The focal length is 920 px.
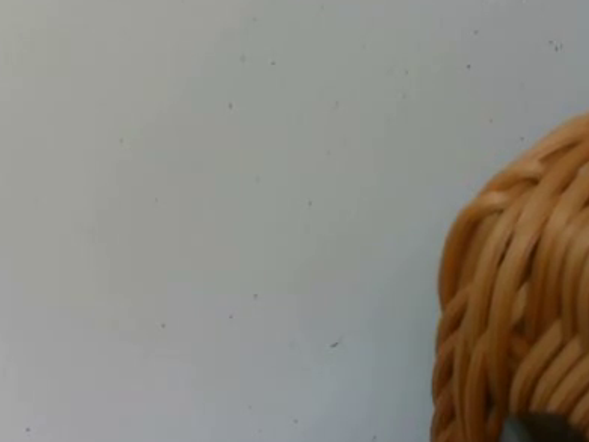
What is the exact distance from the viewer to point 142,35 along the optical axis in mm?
240

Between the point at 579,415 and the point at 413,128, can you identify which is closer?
the point at 579,415

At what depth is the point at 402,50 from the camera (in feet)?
0.94

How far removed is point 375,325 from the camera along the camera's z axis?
0.31 metres

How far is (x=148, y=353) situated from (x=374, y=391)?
0.09 meters

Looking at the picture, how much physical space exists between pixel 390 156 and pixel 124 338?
0.10 m

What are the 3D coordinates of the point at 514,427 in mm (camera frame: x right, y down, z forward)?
(27, 25, 114)

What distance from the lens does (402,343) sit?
12.48 inches

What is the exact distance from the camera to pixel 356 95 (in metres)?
0.28

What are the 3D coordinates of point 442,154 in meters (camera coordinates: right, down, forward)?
(0.048, -0.022, 0.305)

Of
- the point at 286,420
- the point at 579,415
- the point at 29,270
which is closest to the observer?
the point at 579,415

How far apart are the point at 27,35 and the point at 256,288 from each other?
0.331 feet

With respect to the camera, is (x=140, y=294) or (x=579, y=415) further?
(x=140, y=294)

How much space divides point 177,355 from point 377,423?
8.6cm

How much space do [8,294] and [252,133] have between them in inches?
3.18

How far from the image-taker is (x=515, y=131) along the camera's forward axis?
319mm

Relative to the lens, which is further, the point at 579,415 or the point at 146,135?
the point at 146,135

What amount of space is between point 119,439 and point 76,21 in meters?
0.12

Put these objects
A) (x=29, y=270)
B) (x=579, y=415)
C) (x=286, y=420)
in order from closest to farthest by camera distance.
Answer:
(x=579, y=415) → (x=29, y=270) → (x=286, y=420)

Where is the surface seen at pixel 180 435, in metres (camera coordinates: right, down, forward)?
(-0.034, 0.064, 0.277)

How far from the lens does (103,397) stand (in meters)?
0.26

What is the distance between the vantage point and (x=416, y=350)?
1.056 feet

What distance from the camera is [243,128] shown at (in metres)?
0.26
